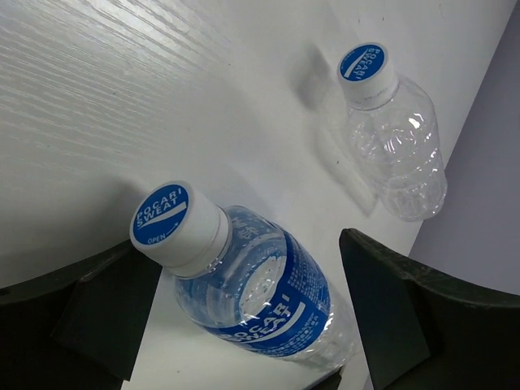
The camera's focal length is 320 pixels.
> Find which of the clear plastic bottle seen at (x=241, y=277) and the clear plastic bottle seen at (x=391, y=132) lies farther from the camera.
The clear plastic bottle seen at (x=391, y=132).
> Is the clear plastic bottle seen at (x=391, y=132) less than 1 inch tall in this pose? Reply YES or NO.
NO
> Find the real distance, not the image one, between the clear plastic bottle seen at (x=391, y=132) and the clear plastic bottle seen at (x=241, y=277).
I'd say 5.7 inches.
